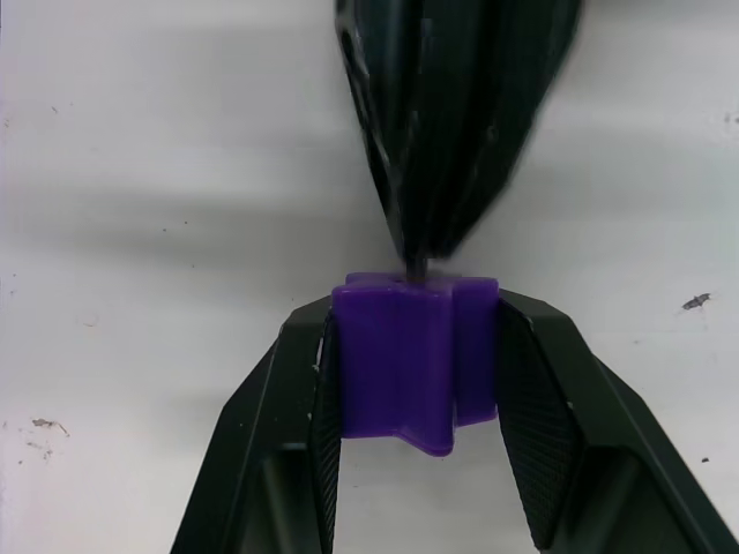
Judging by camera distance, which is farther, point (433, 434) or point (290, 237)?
point (290, 237)

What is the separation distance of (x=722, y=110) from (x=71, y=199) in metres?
0.154

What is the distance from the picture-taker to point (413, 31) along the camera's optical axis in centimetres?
6.3

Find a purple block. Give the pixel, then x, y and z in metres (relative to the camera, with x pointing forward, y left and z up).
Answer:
(415, 359), at (0.078, -0.008, -0.015)

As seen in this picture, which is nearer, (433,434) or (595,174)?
(433,434)

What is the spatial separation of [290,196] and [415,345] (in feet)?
0.148

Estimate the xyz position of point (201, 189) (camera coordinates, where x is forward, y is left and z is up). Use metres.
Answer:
(0.099, 0.037, 0.018)

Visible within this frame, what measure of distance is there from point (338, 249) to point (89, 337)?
5.9 centimetres

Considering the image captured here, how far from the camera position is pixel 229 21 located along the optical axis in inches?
3.78

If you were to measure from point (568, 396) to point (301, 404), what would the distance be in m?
0.037

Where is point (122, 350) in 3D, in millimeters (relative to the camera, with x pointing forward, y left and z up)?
(101, 56, -18)

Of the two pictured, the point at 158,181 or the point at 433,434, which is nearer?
the point at 433,434

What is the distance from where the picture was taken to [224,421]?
6.3cm

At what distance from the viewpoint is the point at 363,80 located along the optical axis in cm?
6.7

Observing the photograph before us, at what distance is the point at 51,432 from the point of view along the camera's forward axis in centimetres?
10.1

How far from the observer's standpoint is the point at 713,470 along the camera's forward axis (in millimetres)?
117

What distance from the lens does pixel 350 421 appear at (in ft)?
0.272

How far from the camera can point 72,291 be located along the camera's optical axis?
0.099 m
